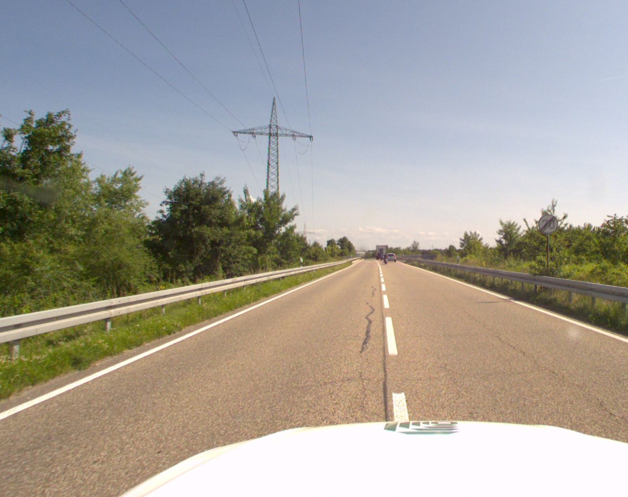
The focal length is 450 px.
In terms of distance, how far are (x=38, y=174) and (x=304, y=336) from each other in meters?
11.3

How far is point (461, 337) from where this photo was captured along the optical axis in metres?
7.62

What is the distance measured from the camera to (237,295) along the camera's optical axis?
14313 mm

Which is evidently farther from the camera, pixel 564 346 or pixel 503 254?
pixel 503 254

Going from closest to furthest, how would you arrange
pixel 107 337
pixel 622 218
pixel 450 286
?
pixel 107 337 → pixel 450 286 → pixel 622 218

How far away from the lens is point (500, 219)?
4043cm

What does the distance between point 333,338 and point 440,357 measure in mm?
2383

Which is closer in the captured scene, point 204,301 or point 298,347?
point 298,347

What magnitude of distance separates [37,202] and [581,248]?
25.7m

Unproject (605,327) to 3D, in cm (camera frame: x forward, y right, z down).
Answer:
(760, 550, 150)

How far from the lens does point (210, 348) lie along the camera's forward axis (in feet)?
25.8

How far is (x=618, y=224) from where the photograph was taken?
22381 mm

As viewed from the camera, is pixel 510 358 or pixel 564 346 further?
pixel 564 346

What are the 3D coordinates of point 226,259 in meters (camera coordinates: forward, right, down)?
(34.93, -5.91, 0.84)

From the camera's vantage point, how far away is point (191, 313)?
11.0 meters

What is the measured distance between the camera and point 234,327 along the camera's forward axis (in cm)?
1011

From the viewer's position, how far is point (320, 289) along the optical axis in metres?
20.0

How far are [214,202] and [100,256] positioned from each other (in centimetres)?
949

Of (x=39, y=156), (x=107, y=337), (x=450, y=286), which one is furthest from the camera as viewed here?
(x=450, y=286)

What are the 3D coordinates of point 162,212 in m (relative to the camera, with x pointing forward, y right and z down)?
(34.33, -9.98, -2.43)

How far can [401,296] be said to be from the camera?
15.6m

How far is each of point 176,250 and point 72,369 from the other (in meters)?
28.0

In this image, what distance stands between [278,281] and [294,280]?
2.81 ft
